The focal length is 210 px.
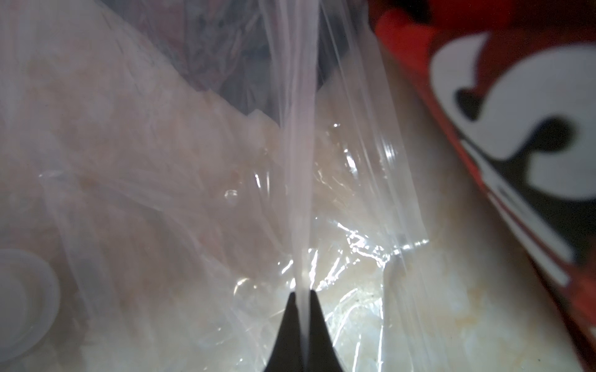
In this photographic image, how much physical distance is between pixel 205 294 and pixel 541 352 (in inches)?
9.98

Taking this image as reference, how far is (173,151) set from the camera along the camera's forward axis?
0.138 m

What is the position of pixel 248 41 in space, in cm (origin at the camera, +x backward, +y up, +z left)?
(-14.7, 9.4, 3.7)

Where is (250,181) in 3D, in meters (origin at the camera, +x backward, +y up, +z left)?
(-0.143, 0.001, 0.034)

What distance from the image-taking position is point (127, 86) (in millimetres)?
137

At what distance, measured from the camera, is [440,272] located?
0.155 m

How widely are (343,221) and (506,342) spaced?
15.3 centimetres

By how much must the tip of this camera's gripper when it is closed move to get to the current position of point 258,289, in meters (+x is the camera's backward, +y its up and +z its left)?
(-0.043, -0.015, 0.028)

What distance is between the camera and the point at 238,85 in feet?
0.476

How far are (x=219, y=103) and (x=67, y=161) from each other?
0.099 metres

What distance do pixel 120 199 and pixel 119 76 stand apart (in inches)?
2.99

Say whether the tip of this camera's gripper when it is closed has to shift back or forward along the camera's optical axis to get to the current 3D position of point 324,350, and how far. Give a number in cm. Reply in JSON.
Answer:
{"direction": "back", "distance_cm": 3.2}

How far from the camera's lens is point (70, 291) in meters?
0.125

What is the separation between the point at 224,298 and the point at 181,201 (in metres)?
0.065

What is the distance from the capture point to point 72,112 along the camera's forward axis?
0.434ft

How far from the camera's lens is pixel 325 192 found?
0.147m

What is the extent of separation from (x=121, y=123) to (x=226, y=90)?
2.75 inches

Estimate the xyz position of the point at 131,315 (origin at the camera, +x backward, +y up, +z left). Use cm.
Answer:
(-12.8, -7.6, 10.5)

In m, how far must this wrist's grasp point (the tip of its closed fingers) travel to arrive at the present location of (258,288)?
0.054

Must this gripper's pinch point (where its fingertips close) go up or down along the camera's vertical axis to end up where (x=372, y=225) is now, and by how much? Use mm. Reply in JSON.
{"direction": "up", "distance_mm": 22}

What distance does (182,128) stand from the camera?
0.139 meters

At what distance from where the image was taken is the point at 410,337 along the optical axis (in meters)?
0.148
